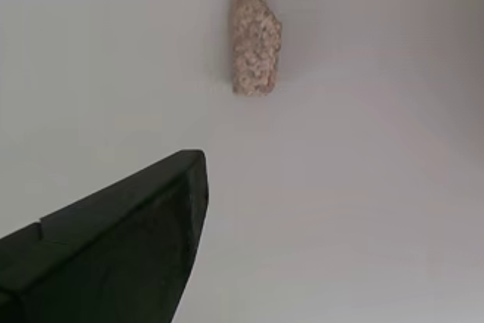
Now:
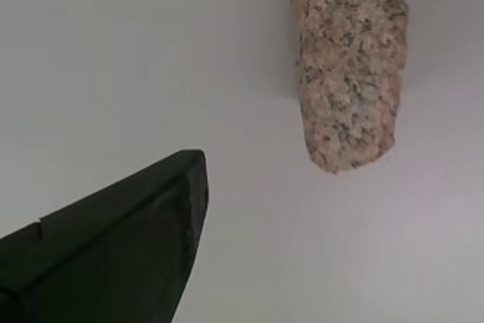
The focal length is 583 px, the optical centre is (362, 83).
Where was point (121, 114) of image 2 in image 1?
[142, 82]
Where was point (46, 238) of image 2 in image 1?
on the gripper
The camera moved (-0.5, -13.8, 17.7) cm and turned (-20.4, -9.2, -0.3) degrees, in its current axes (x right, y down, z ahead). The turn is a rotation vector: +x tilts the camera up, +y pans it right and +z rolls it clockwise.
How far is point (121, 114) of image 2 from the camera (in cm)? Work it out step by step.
Same point in image 1: (142, 82)
Lens distortion: small
With the camera's turn undone = (142, 82) rotated by (20.4, 9.2, 0.3) degrees = (234, -131)
Shift in y = -131 - 114 = -245 px
Pixels from centre = -131 - 83 = -214 px
Depth = (focal length * move down - pixels from centre * move ahead) / shift = (583 * (-13.8) - (-214) * 17.7) / (-245) = (-8045.4 - (-3787.8)) / (-245) = -4257.6 / (-245) = 17.4 cm
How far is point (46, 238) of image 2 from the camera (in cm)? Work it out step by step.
Same point in image 1: it moves with the camera, so can't triangulate
Estimated depth ≈ 7.0 cm
